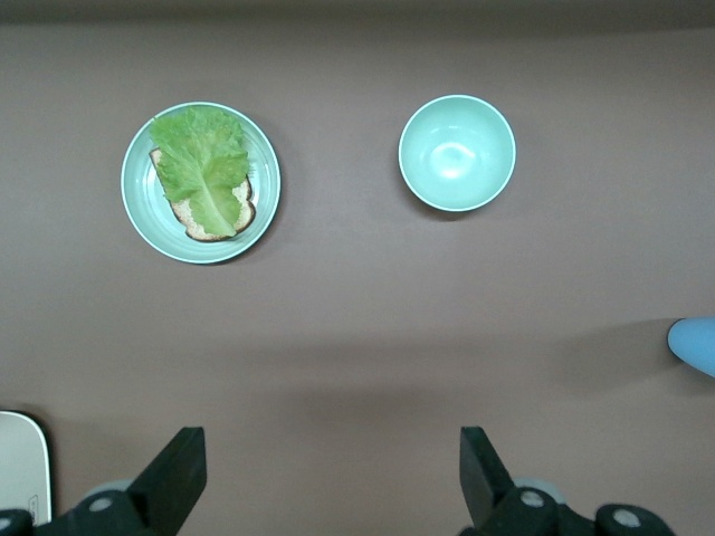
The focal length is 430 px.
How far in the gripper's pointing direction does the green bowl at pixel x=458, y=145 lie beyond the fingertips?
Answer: ~38.6cm
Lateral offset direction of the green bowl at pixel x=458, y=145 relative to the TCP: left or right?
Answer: right
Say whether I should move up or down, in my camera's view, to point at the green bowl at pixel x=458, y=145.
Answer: up
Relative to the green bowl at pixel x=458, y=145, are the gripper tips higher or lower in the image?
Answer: lower
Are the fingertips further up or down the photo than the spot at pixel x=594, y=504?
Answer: up
